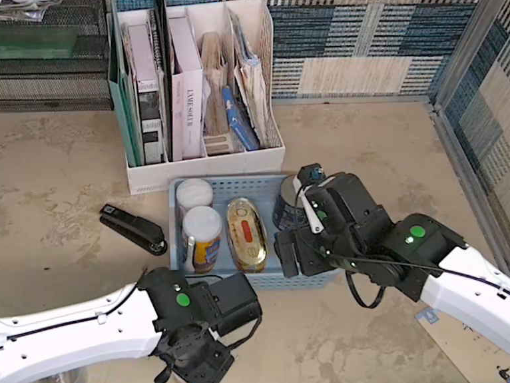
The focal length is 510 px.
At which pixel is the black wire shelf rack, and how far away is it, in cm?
(64, 57), 96.2 cm
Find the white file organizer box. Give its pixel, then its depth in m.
(204, 84), 0.958 m
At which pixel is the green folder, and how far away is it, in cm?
(125, 95), 86.7 cm
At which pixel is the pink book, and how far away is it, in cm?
(186, 54), 96.4 cm
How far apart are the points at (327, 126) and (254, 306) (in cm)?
68.1
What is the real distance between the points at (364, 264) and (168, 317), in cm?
22.9
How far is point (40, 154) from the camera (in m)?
1.148
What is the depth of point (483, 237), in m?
1.009
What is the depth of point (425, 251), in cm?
53.2
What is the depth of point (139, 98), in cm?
94.8
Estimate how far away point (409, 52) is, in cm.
117.2
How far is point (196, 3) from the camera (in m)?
1.063
